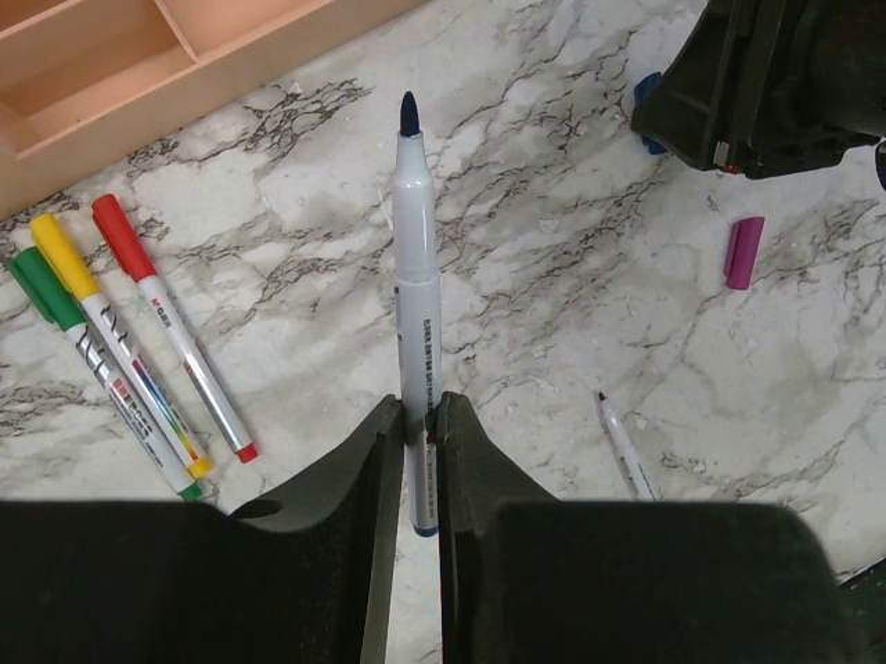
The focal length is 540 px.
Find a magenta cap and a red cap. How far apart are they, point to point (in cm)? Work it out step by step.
Magenta cap: at (749, 228), depth ~ 30.2 cm
Red cap: at (108, 215), depth ~ 25.0 cm
Gap in the image plane ~ 32.7 cm
Depth gap = 30.2 - 25.0 = 5.2 cm
Distance = sqrt(gap in the image plane**2 + depth gap**2) = sqrt(32.7**2 + 5.2**2) = 33.1 cm
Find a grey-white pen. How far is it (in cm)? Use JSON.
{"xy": [417, 270], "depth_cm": 11.2}
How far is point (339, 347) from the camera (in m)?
0.279
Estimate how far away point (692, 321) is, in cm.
30.9
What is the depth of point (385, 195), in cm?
28.0
